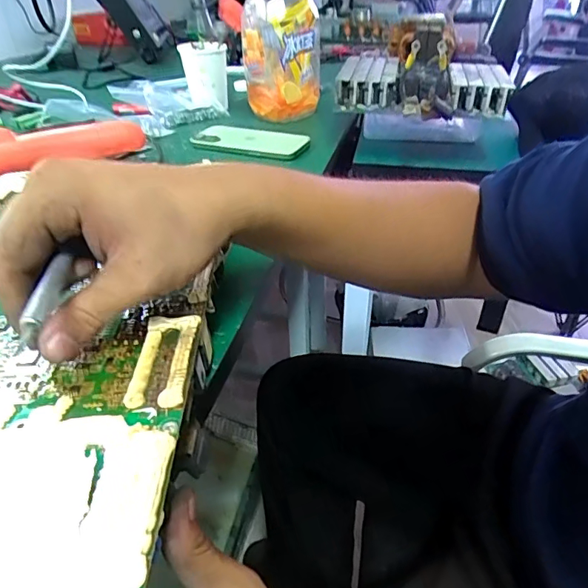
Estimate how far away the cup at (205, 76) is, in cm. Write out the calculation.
Opposite edges: (202, 42), (202, 106)
Physical size parallel to the image plane ~ 9.4 cm
Apparent size = 106 - 42 = 64 px
Focal length ~ 470 px
Depth = focal length * physical size / apparent size = 470 * 9.4 / 64 = 69.0 cm
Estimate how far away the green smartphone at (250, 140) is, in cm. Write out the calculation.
Opposite edges: (194, 135), (305, 149)
Physical size parallel to the image plane ~ 14.3 cm
Apparent size = sqrt((305 - 194)**2 + (149 - 135)**2) = 112 px
Depth = focal length * physical size / apparent size = 470 * 14.3 / 112 = 60.0 cm
